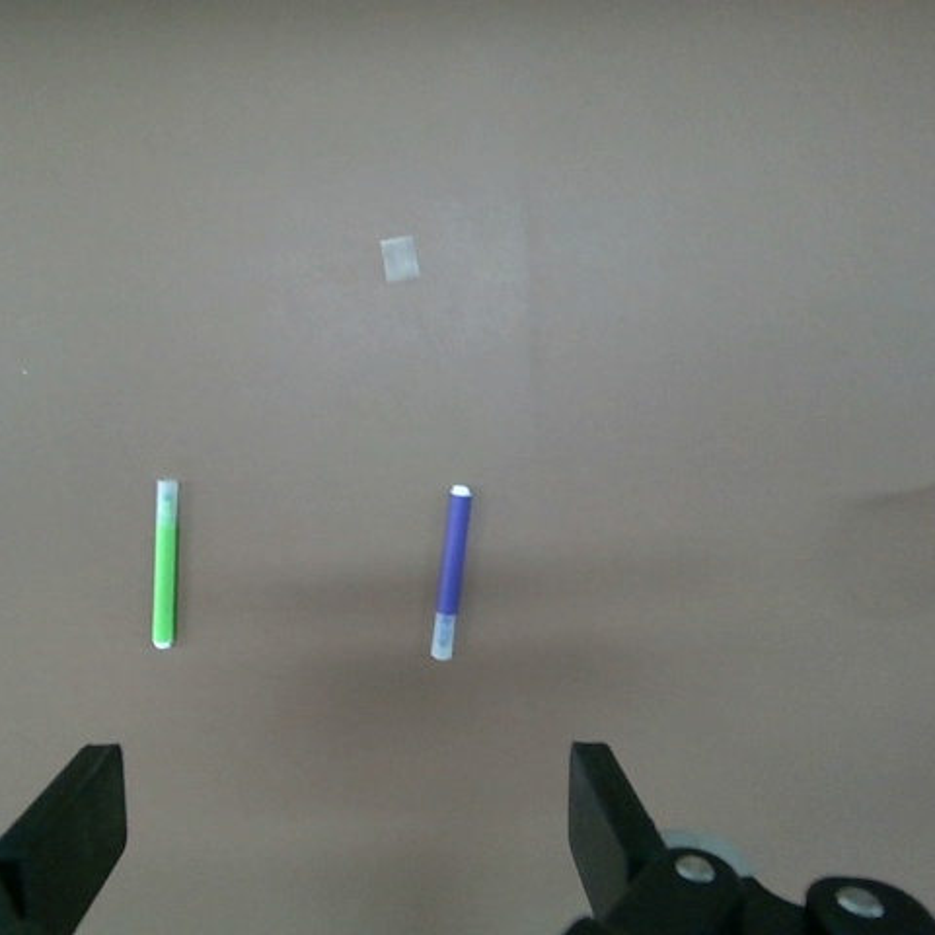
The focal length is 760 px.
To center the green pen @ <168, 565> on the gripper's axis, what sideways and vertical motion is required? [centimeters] 16.5 centimeters to the left; 4.4 centimeters down
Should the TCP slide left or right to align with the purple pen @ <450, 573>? right
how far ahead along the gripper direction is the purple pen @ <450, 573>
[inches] 15.7 inches
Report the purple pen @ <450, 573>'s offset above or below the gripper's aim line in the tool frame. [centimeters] 4.6 centimeters down
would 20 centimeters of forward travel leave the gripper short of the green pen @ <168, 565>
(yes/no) yes
